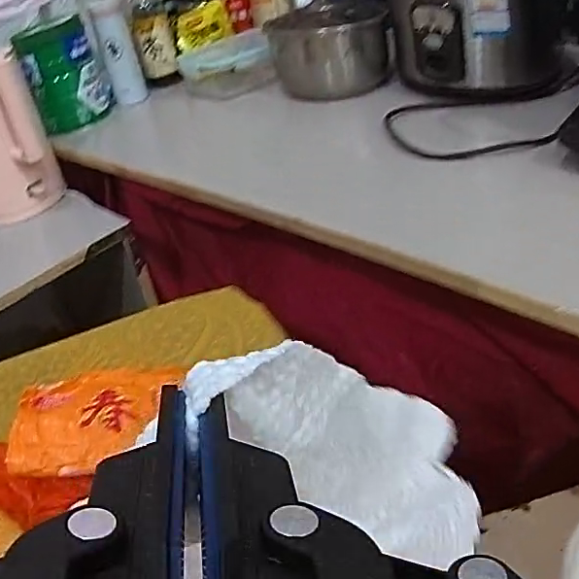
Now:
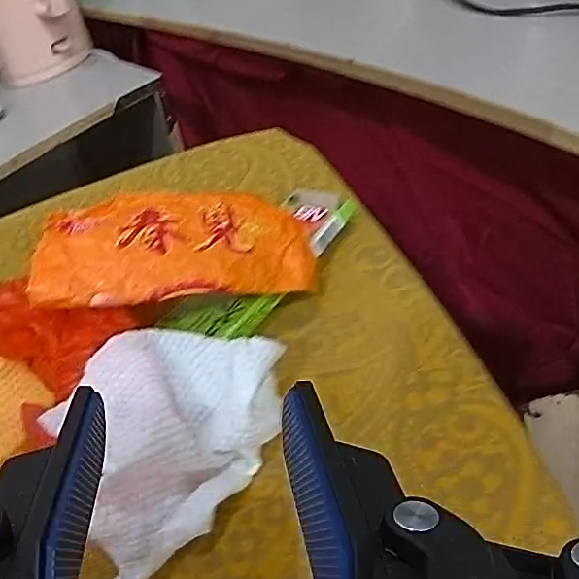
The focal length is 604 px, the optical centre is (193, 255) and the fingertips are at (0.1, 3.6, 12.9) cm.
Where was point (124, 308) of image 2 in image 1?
[87, 477]
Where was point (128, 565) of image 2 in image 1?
out of view
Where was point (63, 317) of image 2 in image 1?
[36, 482]
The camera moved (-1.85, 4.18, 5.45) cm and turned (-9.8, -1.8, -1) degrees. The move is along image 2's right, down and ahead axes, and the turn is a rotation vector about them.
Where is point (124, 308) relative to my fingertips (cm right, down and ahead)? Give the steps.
Match in image 1: (87, 477)
Lens distortion: too large to triangulate
Depth ≈ 28.6 cm
Right of the camera = (x - centre x) × depth / focal length = (124 - 193) × 28.6 / 604 = -3.3 cm
Down from the camera = (y - centre y) × depth / focal length = (308 - 255) × 28.6 / 604 = 2.5 cm
From the fingertips = (right, down, depth) - fingertips = (-3.3, 2.5, 28.6) - (0.1, 3.6, 12.9) = (-3.4, -1.1, 15.7) cm
Between the fingers? no
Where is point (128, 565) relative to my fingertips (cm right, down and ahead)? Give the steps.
Match in image 1: out of view, so can't triangulate
Depth ≈ 22.9 cm
Right of the camera ≈ -2.7 cm
Down from the camera ≈ 13.0 cm
From the fingertips = (right, down, depth) - fingertips = (-2.7, 13.0, 22.9) - (0.1, 3.6, 12.9) = (-2.8, 9.4, 10.0) cm
Between the fingers? no
